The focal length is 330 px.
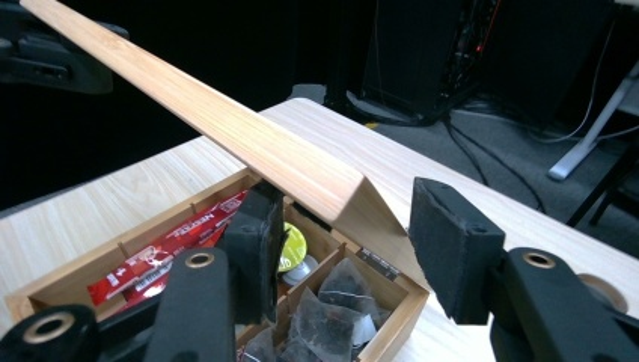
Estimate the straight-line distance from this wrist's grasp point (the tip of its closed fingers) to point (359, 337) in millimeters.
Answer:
172

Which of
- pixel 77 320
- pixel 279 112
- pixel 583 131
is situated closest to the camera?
pixel 77 320

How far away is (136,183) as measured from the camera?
17.85 inches

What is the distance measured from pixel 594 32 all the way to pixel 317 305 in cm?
170.4

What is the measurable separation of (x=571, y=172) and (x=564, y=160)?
0.223ft

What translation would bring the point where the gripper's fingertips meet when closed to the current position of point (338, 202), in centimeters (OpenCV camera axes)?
(-0.4, -0.1, -3.2)

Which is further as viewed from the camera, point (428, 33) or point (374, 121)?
point (374, 121)

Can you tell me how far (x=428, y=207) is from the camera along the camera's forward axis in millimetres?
87

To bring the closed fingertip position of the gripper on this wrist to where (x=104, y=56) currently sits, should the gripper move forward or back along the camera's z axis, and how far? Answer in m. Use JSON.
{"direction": "forward", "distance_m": 0.030}

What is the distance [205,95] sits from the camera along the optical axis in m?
0.116

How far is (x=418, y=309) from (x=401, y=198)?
0.715ft

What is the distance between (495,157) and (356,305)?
1.654m

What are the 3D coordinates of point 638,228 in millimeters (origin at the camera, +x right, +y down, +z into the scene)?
(1240, 186, 1266)

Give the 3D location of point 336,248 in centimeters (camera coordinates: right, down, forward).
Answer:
(1.6, 6.2, 30.0)

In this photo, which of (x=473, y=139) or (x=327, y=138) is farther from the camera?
(x=473, y=139)

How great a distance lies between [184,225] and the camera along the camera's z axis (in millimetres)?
298

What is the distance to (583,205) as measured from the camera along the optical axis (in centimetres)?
97.3

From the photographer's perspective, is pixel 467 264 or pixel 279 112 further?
pixel 279 112

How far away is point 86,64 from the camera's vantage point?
0.590 feet

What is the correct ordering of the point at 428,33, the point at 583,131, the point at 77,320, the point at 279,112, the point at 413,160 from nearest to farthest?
the point at 77,320 < the point at 413,160 < the point at 279,112 < the point at 428,33 < the point at 583,131

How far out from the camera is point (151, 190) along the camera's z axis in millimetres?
444

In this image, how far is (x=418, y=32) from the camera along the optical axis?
1.587 m

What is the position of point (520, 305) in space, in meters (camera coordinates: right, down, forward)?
(0.035, 0.022, 0.057)

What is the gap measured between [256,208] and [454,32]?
1727mm

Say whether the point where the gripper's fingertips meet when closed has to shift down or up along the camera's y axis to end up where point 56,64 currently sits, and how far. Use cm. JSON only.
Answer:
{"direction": "up", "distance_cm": 7.0}

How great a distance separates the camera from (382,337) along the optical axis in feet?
0.751

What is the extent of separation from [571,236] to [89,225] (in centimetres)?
59.8
